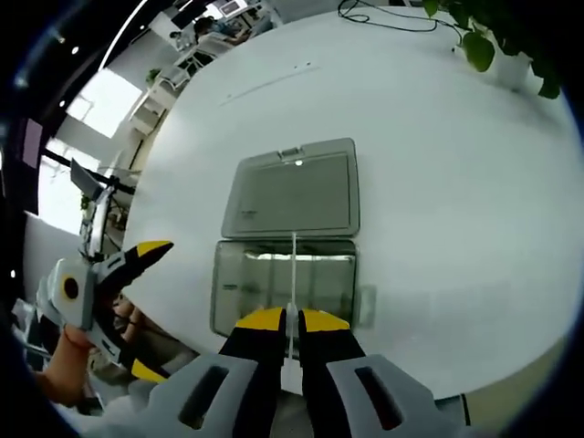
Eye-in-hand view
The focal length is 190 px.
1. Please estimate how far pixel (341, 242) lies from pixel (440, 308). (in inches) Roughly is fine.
5 inches
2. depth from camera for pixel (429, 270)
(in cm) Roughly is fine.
Depth: 15 centimeters.
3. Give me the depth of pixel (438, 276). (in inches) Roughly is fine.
Approximately 6 inches.
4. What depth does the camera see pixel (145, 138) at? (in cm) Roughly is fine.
It's 351 centimeters away.
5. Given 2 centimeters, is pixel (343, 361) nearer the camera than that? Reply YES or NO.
NO.
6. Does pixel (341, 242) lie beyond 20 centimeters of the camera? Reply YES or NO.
NO.
